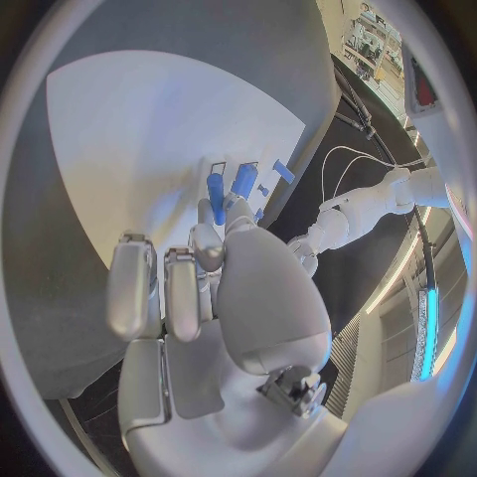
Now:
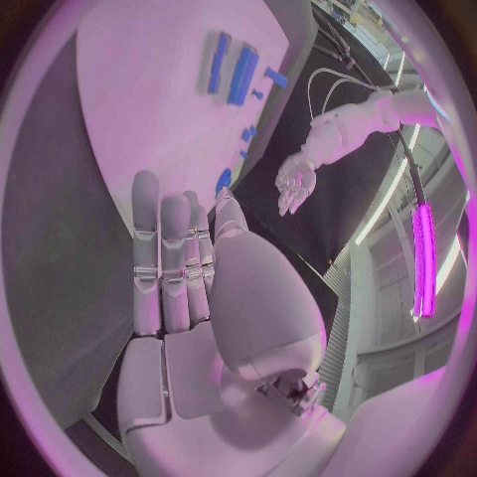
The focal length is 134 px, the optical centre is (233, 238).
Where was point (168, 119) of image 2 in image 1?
[165, 240]
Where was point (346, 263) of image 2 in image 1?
[353, 334]
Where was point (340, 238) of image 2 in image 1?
[347, 310]
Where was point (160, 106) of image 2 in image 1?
[157, 235]
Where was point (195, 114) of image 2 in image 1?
[192, 228]
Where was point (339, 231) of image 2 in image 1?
[347, 304]
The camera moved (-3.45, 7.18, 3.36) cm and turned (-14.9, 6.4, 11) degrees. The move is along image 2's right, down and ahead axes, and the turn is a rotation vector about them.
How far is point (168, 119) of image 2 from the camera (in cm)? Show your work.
Match in image 1: (165, 240)
Lens distortion: too large to triangulate
Estimated depth ≈ 9.9 cm
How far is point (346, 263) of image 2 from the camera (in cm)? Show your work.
Match in image 1: (353, 334)
Lens distortion: too large to triangulate
Estimated depth ≈ 147.5 cm
